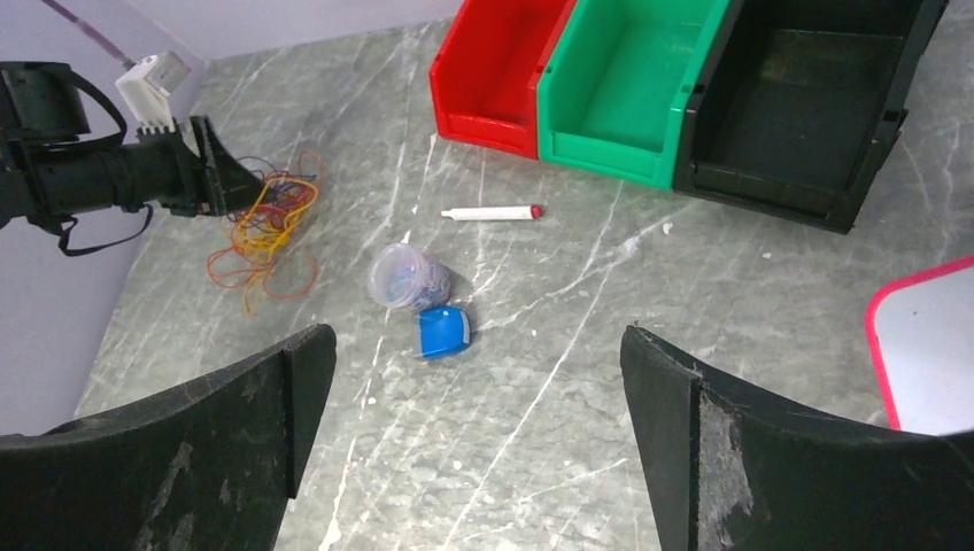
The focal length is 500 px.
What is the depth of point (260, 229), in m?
0.622
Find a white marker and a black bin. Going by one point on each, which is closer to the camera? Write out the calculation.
White marker: at (488, 212), depth ≈ 47.9 cm
Black bin: at (816, 103), depth ≈ 38.5 cm
Depths: 38.5 < 47.9
Closer to the camera: black bin
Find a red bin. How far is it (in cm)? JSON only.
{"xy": [494, 69], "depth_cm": 52.5}
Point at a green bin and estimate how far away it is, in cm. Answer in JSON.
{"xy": [626, 80], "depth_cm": 46.2}
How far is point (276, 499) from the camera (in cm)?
11.0
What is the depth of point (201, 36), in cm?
76.8
